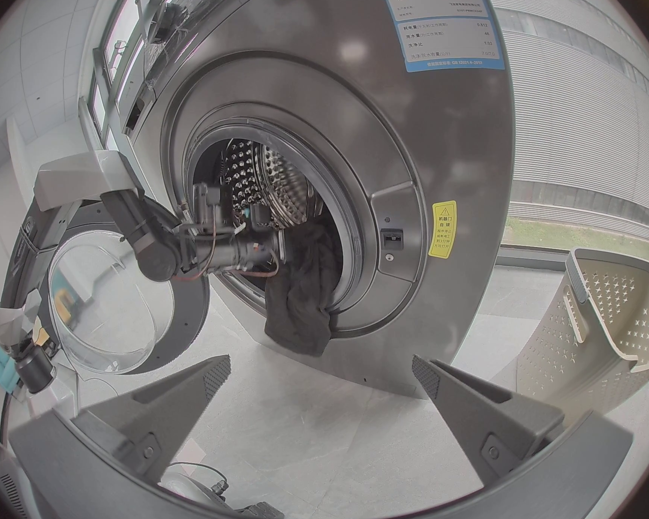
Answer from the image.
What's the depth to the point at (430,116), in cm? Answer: Around 10.4 centimeters.
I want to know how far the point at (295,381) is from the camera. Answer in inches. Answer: Around 20.9 inches.
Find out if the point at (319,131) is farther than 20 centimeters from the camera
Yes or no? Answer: No.
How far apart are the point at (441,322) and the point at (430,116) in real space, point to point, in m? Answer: Around 0.217 meters.
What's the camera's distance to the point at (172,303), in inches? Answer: Around 13.5 inches.
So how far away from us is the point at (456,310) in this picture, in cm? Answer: Around 19.1 centimeters.
